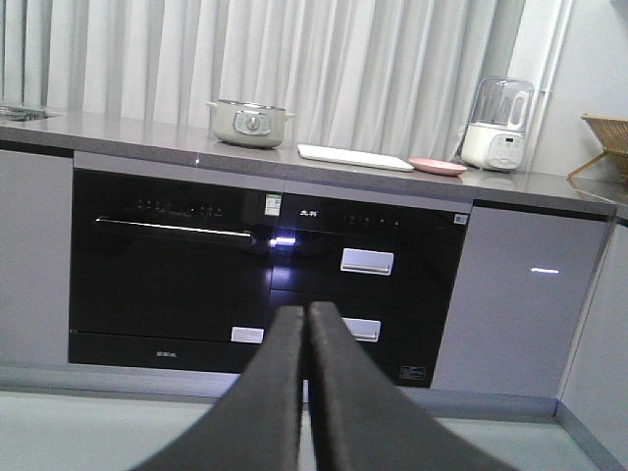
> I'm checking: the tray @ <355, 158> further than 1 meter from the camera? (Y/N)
Y
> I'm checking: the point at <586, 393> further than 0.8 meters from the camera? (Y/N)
Y
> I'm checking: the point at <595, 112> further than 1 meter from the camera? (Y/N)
Y
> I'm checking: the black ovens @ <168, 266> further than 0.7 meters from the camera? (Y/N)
Y
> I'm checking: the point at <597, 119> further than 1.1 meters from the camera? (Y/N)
Y
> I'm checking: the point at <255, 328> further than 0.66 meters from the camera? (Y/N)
Y
